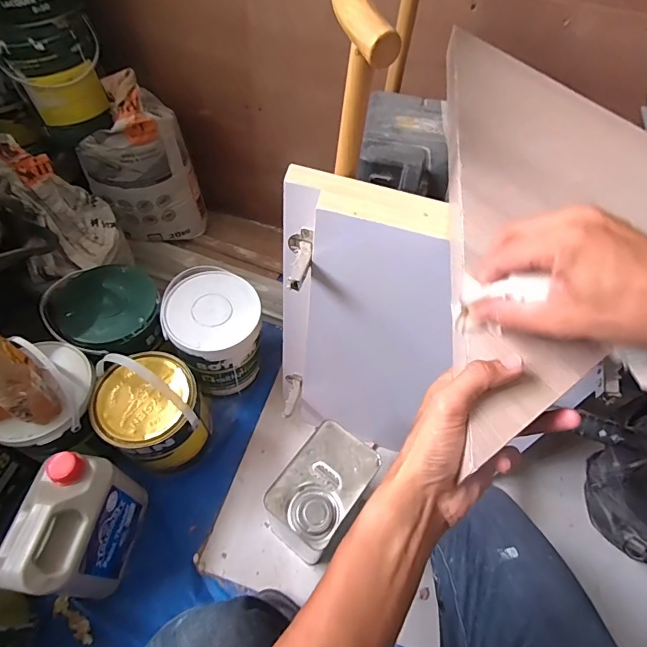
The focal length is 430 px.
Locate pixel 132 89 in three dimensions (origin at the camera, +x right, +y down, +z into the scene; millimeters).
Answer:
(-361, -442, 806)

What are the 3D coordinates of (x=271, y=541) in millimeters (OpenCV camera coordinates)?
(-91, 381, 745)

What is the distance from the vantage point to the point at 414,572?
0.912ft

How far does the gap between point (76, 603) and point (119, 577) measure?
78 mm

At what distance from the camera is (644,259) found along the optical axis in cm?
24.8

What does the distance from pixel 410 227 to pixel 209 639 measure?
39.7cm

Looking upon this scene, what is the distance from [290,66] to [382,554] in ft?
2.80

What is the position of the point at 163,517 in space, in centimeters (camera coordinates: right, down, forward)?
(-28.0, 34.0, 74.5)

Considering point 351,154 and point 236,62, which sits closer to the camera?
point 351,154

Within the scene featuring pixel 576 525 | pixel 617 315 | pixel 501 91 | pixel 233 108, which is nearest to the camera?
pixel 617 315

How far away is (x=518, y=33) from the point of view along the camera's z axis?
0.69 metres

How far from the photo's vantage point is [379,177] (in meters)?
0.50

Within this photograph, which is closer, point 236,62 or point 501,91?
point 501,91

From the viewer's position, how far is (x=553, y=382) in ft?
1.00

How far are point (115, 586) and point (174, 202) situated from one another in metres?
0.77

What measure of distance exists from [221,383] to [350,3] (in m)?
0.65

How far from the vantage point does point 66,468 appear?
0.59 meters

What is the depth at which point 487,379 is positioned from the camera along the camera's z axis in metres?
0.28

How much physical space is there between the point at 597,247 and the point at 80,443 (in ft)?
2.52

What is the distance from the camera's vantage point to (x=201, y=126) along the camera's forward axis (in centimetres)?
99.1

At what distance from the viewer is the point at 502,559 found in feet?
1.71

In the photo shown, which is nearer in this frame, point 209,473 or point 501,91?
point 501,91

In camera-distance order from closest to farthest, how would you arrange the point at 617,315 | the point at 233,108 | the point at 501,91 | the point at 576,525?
the point at 617,315
the point at 501,91
the point at 576,525
the point at 233,108
